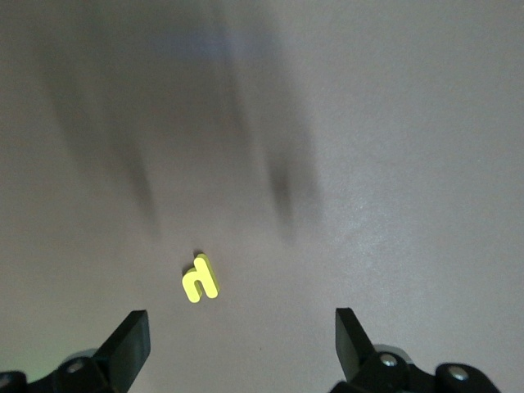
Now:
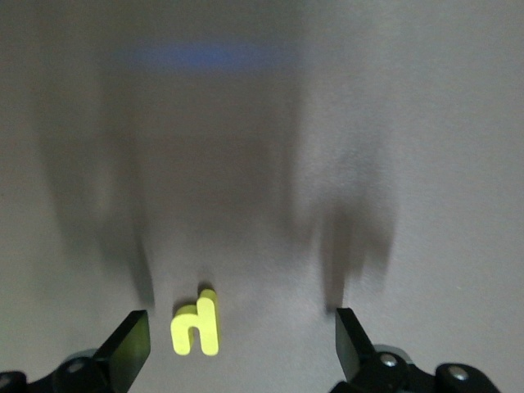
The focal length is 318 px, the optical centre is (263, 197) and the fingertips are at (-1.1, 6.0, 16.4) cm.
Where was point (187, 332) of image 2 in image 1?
[193, 285]
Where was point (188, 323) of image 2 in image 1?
[193, 278]
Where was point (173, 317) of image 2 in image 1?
[183, 276]
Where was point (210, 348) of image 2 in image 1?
[212, 293]
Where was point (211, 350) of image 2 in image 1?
[213, 294]
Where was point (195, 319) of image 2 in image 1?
[196, 274]
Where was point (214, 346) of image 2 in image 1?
[214, 291]
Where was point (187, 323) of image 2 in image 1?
[193, 278]
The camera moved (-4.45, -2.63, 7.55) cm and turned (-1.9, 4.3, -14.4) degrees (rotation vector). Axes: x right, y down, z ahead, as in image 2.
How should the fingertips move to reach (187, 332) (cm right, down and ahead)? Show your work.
In image 1: (193, 285)
Lens distortion: small
With the camera's turn undone = (193, 285) rotated by (1.9, -4.3, 14.4) degrees = (150, 252)
Disparity in y = 252 - 332 = -80 px
Pixels from centre = 252 - 197 = 55 px
Depth = (focal length * move down - pixels from centre * move ahead) / disparity = (318 * (-2.63) - 55 * 7.55) / (-80) = (-836.34 - 415.25) / (-80) = -1251.59 / (-80) = 15.6 cm
Right of the camera = (x - centre x) * depth / focal length = (187 - 263) * 15.6 / 318 = -3.7 cm
Down from the camera = (y - centre y) * depth / focal length = (332 - 197) * 15.6 / 318 = 6.6 cm
Offset = (right, down, depth) - fingertips = (-3.7, 6.6, 15.6) - (-1.1, 6.0, 16.4) = (-2.6, 0.6, -0.8) cm
Between the fingers? maybe
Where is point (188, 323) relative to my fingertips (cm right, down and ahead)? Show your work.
In image 1: (193, 278)
Lens distortion: small
With the camera's turn undone = (193, 278) rotated by (1.9, -4.3, 14.4) degrees = (151, 245)
Disparity in y = 245 - 323 = -78 px
Pixels from centre = 245 - 197 = 48 px
Depth = (focal length * move down - pixels from centre * move ahead) / disparity = (318 * (-2.63) - 48 * 7.55) / (-78) = (-836.34 - 362.4) / (-78) = -1198.74 / (-78) = 15.4 cm
Right of the camera = (x - centre x) * depth / focal length = (188 - 263) * 15.4 / 318 = -3.6 cm
Down from the camera = (y - centre y) * depth / focal length = (323 - 197) * 15.4 / 318 = 6.1 cm
Offset = (right, down, depth) - fingertips = (-3.6, 6.1, 15.4) - (-1.1, 6.0, 16.4) = (-2.5, 0.1, -1.0) cm
Between the fingers? maybe
